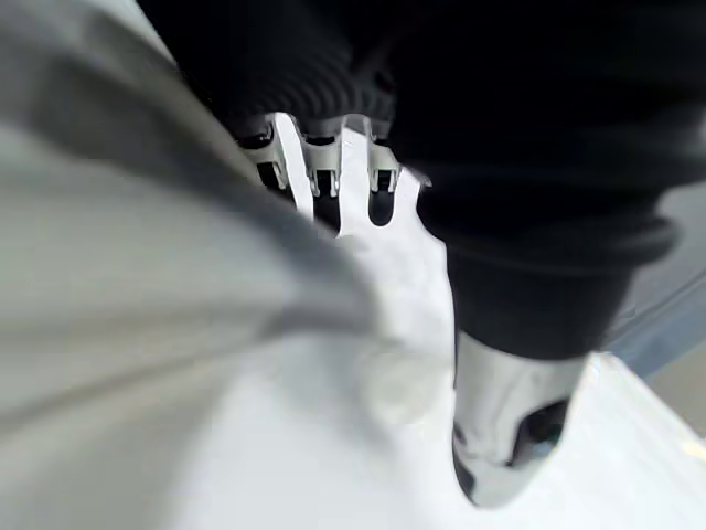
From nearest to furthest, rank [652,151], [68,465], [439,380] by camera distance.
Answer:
1. [652,151]
2. [68,465]
3. [439,380]

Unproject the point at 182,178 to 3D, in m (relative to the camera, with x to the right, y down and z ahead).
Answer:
(-0.052, -0.027, 0.095)

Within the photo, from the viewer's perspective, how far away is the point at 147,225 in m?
0.118

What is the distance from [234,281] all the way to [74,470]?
0.071m

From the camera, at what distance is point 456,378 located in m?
0.084

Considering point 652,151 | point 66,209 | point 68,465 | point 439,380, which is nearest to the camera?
point 652,151

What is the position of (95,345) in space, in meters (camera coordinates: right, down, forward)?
(-0.078, 0.020, 0.097)

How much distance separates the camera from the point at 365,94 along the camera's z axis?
0.068 m

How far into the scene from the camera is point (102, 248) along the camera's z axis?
10.5cm

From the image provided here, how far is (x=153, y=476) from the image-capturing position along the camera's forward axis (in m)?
0.091

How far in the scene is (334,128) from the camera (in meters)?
0.128

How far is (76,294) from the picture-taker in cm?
9.7

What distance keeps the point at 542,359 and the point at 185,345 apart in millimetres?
106

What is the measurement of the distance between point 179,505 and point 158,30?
0.132 metres

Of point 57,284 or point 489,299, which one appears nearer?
point 489,299

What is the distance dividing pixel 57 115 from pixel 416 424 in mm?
161

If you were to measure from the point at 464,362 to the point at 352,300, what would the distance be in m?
0.091

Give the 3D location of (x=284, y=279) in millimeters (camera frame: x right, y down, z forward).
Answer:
(-36, 2, 149)

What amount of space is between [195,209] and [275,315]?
56mm

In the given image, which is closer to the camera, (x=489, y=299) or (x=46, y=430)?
(x=489, y=299)

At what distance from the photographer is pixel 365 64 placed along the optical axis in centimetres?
6.0

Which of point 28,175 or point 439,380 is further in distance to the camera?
point 439,380

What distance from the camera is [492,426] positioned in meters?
0.087
